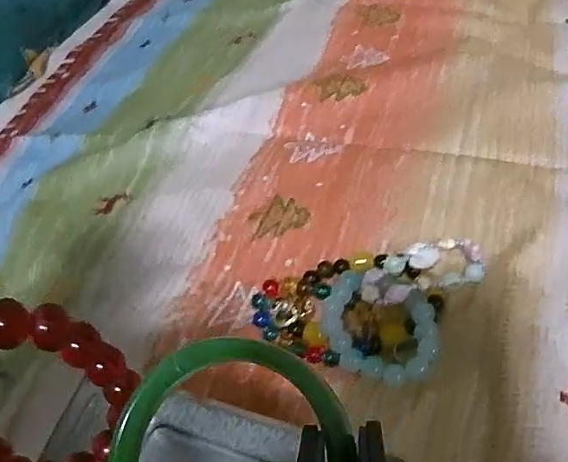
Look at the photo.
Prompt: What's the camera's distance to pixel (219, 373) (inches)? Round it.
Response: Somewhere near 11 in.

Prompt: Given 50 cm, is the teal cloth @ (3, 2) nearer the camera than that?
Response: nope

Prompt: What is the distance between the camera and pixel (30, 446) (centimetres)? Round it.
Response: Around 26 cm.

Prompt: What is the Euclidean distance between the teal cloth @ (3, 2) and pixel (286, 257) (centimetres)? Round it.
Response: Straight line: 64 cm.

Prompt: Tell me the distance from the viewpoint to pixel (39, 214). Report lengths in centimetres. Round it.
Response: Estimated at 41 cm.

